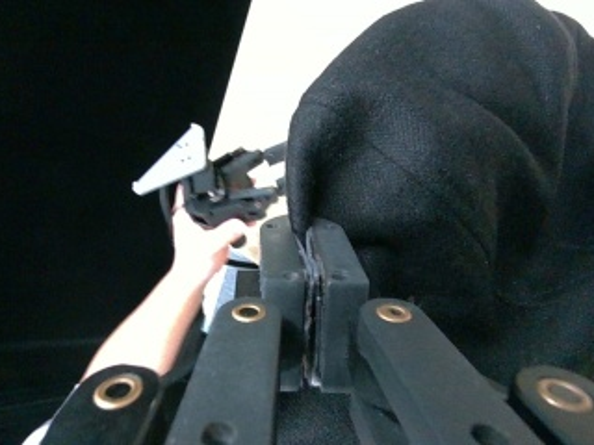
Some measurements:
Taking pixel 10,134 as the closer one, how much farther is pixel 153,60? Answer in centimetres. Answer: 19.6 cm
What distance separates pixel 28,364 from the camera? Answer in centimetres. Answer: 119.7 cm
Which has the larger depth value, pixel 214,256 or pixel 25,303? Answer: pixel 25,303
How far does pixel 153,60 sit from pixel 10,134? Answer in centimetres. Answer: 44.4 cm
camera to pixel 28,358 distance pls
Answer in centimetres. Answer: 119.1 cm
